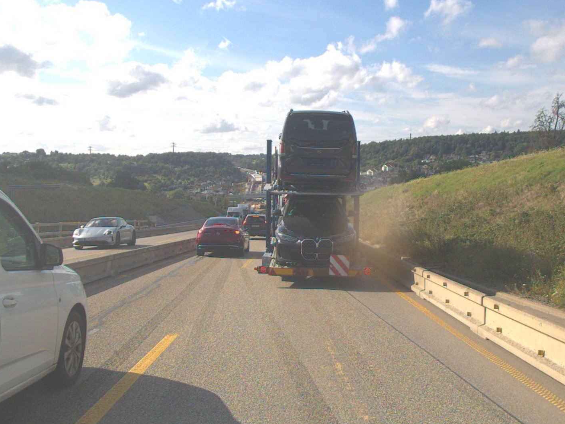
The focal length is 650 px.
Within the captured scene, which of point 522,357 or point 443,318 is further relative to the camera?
point 443,318

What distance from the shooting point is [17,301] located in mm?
4606

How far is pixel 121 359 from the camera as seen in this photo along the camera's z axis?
6965 millimetres

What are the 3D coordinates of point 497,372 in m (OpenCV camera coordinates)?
(2.15, 1.54, 6.43)

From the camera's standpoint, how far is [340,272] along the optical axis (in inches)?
541

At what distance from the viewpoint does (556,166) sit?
3873 cm

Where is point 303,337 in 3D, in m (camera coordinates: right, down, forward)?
(0.27, 1.54, 8.30)

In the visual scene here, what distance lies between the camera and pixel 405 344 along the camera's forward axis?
794cm

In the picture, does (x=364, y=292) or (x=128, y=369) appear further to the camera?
(x=364, y=292)

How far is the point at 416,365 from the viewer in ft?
21.9

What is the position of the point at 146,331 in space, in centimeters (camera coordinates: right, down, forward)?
(-181, 151, 868)

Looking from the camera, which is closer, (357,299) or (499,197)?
(357,299)

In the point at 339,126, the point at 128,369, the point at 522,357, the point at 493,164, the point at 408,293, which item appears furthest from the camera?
the point at 493,164

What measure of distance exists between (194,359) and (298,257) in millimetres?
7290

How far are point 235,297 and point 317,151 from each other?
403 cm

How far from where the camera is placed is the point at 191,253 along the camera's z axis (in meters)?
26.3

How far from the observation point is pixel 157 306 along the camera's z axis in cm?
1098

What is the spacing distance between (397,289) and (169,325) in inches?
249

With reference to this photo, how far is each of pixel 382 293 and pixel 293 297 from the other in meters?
1.94

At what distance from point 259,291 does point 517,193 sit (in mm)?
26082

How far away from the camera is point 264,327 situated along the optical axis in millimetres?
9041

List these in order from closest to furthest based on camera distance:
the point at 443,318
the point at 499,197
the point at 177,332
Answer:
the point at 177,332
the point at 443,318
the point at 499,197

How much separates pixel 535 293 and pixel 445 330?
3.98 m
